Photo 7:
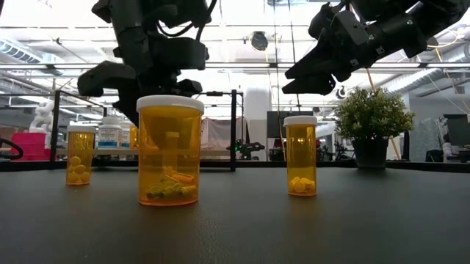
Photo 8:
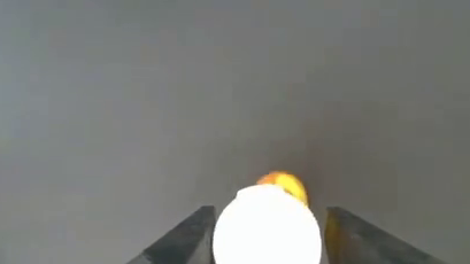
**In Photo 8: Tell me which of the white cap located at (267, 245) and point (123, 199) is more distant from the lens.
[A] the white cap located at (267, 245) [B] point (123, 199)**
B

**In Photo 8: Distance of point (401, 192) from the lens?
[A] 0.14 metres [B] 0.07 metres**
A

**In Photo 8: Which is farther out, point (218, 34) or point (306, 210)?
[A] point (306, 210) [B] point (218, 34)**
B

